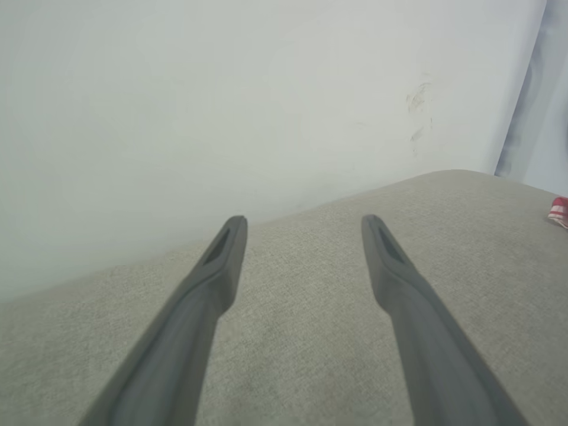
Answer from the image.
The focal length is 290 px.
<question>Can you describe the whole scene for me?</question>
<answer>A plain greyish surface with a fine, speckled texture fills the lower part of the view, and a pale wall with a few faint marks rises behind it. Two dark gripper fingers come in from the bottom, with nothing held between them. A small red and white item is partly visible at the right edge.</answer>
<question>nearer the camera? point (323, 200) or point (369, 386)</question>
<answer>Point (369, 386)</answer>
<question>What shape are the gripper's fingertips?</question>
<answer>They are narrow with rounded ends.</answer>
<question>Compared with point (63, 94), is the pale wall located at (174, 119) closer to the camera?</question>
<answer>No</answer>
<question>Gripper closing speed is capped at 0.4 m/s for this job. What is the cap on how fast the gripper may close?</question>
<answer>0.4 m/s</answer>
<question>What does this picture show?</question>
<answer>Two dark gripper fingers reach out over a mostly bare, greyish surface with a pale wall behind it.</answer>
